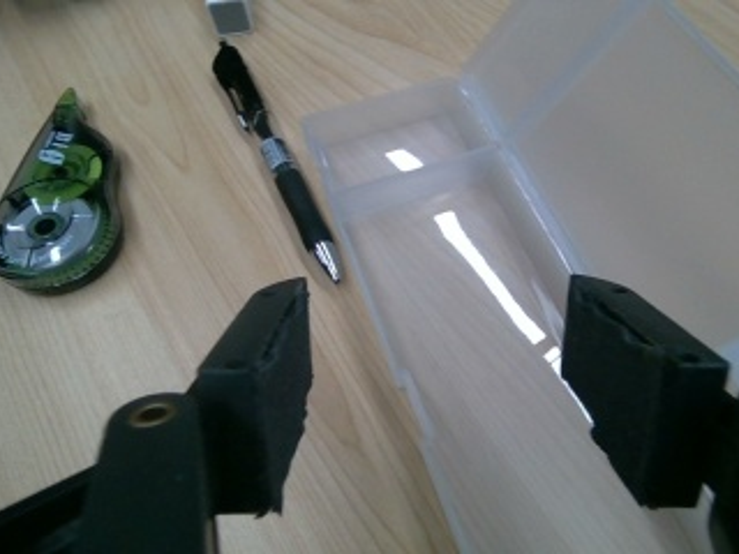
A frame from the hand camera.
Is it the spot at pixel (x=349, y=439) or the spot at pixel (x=372, y=273) that's farther from the camera?
spot at pixel (x=372, y=273)
For this image, determine the depth of the spot at pixel (x=513, y=169). (in inches) No need to be exact.
9
What's the depth to the spot at pixel (x=326, y=255) in inches? No need to be exact.
8
Is the spot at pixel (x=125, y=116) more in the foreground than the spot at pixel (x=12, y=467)? (yes/no)
no
